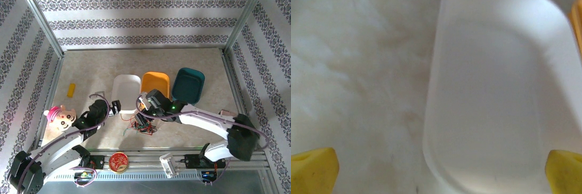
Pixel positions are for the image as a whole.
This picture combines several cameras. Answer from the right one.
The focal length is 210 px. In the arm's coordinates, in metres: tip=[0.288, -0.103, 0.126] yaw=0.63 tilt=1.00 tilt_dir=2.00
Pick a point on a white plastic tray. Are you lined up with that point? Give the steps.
White plastic tray: pixel (497, 87)
Spot straight below the gripper: (402, 180)
Offset right in the image ~ 0.104 m
Offset up in the image ~ 0.107 m
Image right, in the arm's axes = (cos(yaw), sin(yaw)) = (cos(0.63), sin(0.63)) = (0.808, 0.589)
Image up, in the arm's axes = (-sin(yaw), cos(yaw)) = (-0.589, 0.808)
Move = offset right * image right + offset up * image up = 0.104 * (0.808, 0.589) + 0.107 * (-0.589, 0.808) = (0.021, 0.148) m
Target = tip + move = (0.288, -0.103) + (0.021, 0.148) = (0.309, 0.045) m
Distance to move = sqrt(0.021**2 + 0.148**2) = 0.149 m
Lined up (within 0.02 m)? 0.149 >= 0.02, so no
